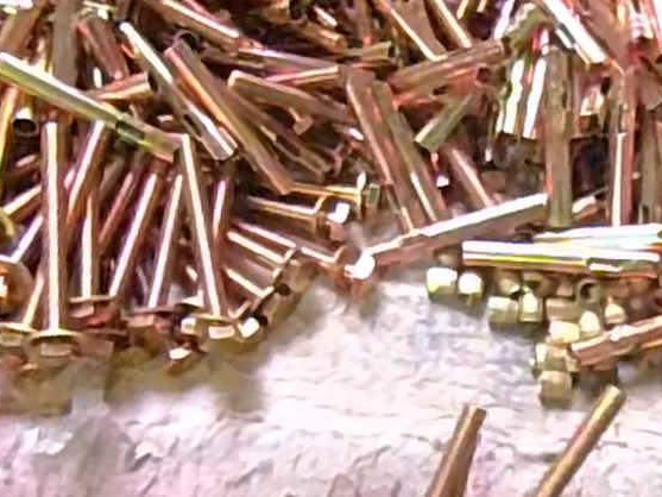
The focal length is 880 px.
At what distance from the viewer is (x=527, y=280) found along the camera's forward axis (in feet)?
1.304

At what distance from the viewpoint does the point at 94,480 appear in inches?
14.47

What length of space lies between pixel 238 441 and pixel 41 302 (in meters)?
0.099

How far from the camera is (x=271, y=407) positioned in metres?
0.381

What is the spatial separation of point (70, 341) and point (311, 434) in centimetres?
10.6

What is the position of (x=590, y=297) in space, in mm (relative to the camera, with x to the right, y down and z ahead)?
(117, 22, 391)

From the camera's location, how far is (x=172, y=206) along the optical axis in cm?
40.5

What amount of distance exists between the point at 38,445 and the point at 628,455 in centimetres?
24.4

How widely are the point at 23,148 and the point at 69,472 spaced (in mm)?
143

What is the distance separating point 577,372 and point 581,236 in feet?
0.208

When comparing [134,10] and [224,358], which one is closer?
[224,358]

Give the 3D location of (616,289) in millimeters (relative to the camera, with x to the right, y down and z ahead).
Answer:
(130, 19, 397)

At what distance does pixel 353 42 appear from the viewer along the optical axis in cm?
43.9

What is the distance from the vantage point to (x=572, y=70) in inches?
16.05

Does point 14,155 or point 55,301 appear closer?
point 55,301

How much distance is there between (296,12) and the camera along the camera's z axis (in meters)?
0.423

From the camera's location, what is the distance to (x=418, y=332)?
0.401 m

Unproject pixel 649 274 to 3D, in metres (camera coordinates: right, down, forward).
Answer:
(0.146, 0.012, 0.398)

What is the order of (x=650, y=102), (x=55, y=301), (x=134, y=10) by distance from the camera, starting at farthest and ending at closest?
1. (x=134, y=10)
2. (x=650, y=102)
3. (x=55, y=301)

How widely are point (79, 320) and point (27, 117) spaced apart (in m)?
0.096

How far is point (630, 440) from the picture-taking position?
14.41 inches

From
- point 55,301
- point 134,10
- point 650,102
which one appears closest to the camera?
point 55,301

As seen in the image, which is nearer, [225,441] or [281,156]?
[225,441]
